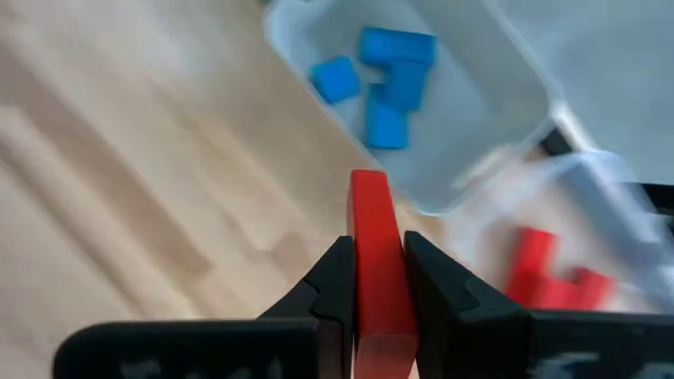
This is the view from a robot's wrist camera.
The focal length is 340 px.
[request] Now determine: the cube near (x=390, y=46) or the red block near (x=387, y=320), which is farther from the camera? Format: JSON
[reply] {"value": "cube"}
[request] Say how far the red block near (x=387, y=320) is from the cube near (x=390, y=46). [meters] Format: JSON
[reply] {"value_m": 0.269}
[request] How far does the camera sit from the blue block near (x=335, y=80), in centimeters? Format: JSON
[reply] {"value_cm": 28.9}
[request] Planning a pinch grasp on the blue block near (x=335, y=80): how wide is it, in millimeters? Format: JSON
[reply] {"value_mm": 36}
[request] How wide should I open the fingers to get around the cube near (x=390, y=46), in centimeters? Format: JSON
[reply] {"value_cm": 2.6}
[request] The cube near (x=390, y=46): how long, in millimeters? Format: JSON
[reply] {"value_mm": 66}
